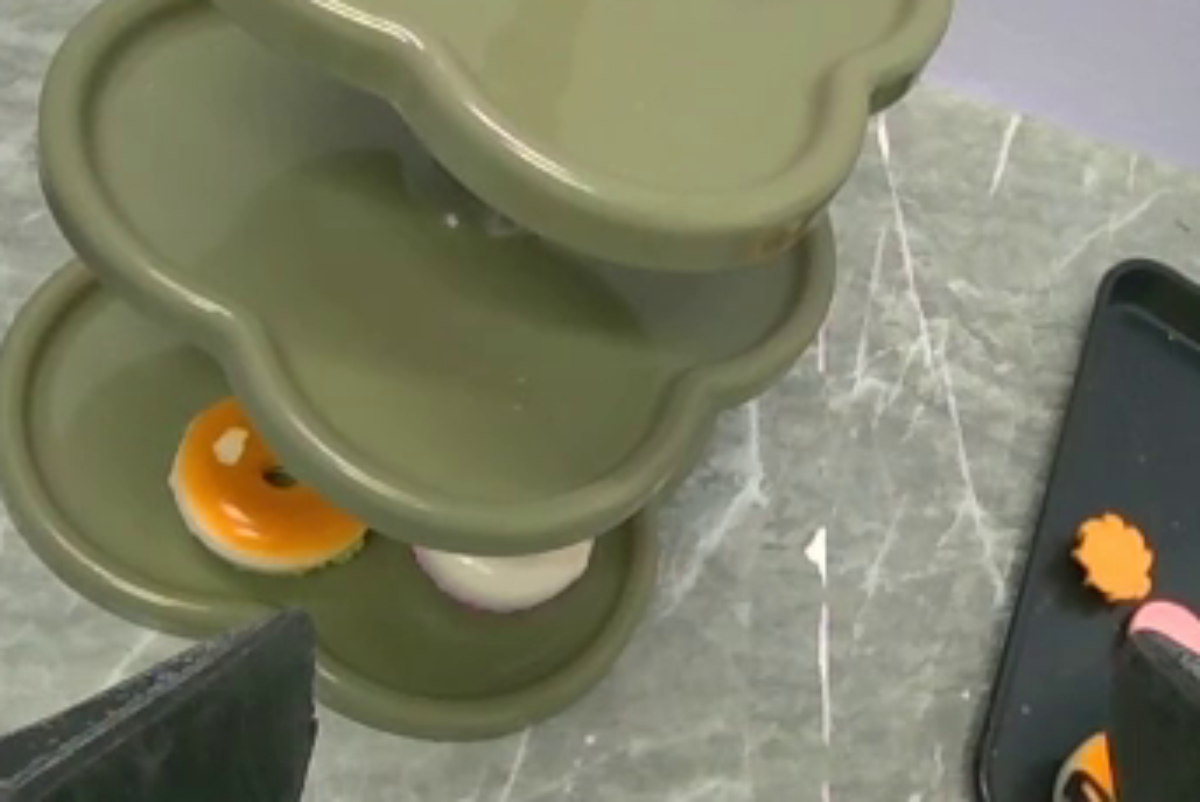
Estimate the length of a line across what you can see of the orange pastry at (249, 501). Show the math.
Physical span ≈ 6.5 cm
Edges: (182, 435), (317, 567)
Span in the image = √((317 − 182)² + (567 − 435)²) = 189 px
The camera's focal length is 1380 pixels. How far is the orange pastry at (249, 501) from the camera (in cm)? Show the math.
Distance = focal length × physical span / span in the image = 1380 × 6.5 / 189 = 47.5 cm
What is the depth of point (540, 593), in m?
0.514
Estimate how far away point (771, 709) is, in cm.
56.3
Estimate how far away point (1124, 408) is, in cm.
71.1
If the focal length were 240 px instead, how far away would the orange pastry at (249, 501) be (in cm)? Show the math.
Distance = focal length × physical span / span in the image = 240 × 6.5 / 189 = 8.3 cm
